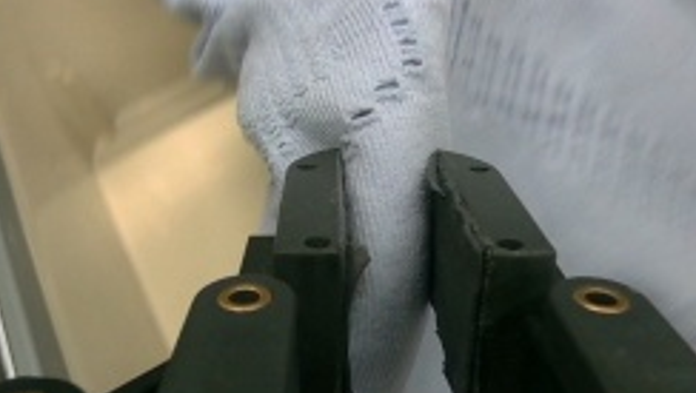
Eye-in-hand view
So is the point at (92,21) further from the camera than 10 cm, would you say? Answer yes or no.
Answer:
Yes.
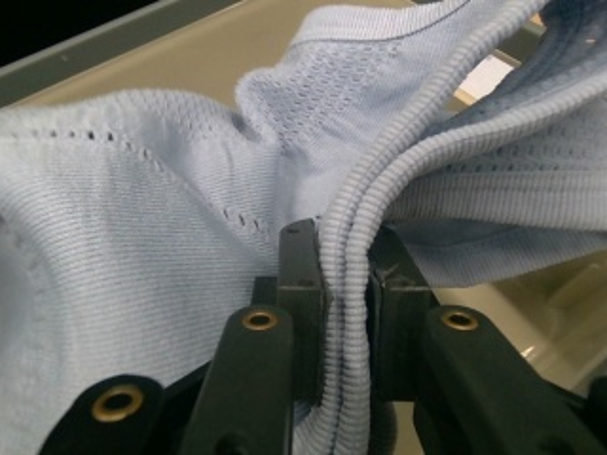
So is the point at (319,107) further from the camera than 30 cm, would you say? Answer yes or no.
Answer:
No.
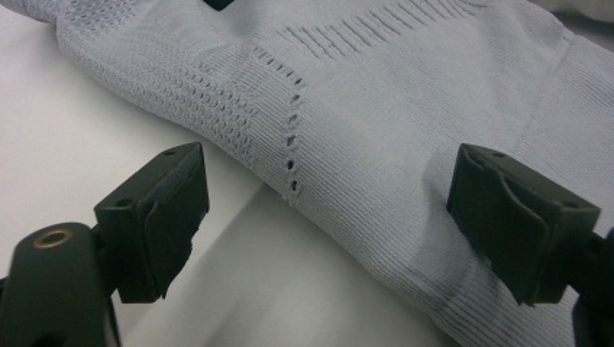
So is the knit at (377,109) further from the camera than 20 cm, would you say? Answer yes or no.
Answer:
No.
